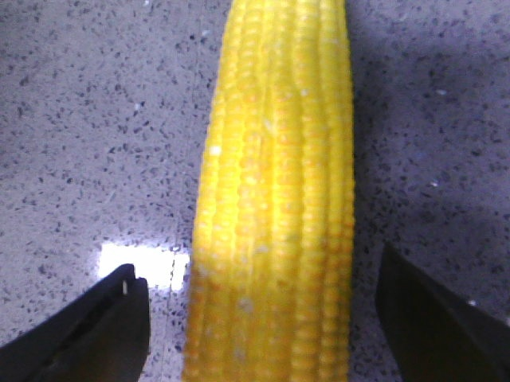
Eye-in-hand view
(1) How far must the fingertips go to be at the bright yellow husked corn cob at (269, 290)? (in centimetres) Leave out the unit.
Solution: 1.1
